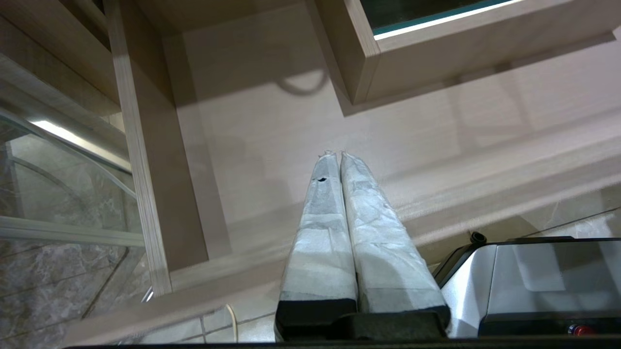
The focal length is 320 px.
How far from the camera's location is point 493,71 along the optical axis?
0.452 m

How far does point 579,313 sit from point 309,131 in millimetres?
421

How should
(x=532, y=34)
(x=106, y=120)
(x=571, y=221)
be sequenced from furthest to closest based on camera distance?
(x=571, y=221) > (x=106, y=120) > (x=532, y=34)

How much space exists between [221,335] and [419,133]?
0.511m

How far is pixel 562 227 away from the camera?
0.666 metres

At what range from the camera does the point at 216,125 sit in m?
0.443

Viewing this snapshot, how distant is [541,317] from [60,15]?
660 millimetres

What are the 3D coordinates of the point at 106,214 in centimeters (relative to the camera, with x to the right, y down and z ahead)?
(-41.0, 6.9, 63.3)

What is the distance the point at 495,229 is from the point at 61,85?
78.3 cm

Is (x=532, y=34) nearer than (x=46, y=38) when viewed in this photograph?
No

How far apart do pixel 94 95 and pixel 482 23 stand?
50.0 cm

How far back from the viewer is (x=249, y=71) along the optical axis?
1.515 feet

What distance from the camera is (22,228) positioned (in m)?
0.311

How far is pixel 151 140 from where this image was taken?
33.6 cm

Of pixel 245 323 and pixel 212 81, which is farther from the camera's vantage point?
pixel 245 323

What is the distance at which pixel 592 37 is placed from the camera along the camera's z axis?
0.460m

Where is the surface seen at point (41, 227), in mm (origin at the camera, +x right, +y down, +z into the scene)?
(-287, 51, 338)

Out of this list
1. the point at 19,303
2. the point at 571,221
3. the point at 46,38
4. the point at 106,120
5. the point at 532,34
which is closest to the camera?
the point at 46,38

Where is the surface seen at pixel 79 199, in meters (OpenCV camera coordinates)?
(-0.468, 0.040, 0.639)

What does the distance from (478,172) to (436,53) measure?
16.8 centimetres

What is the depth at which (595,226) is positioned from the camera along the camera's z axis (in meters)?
0.665

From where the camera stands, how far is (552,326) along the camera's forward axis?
39.6cm

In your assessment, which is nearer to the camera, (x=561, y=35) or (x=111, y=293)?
(x=561, y=35)
